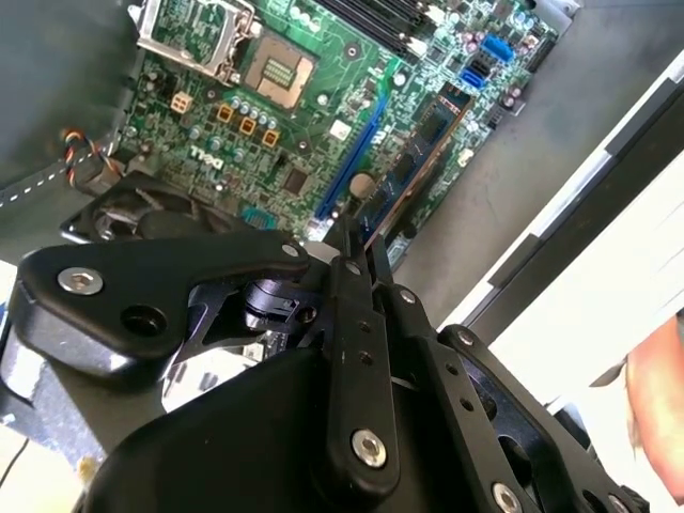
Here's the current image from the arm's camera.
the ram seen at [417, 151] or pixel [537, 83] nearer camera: The ram seen at [417, 151].
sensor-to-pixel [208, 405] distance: 6.6 centimetres.
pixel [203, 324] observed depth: 9.1 centimetres.
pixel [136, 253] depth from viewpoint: 8.2 centimetres.
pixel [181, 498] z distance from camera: 5.2 centimetres.
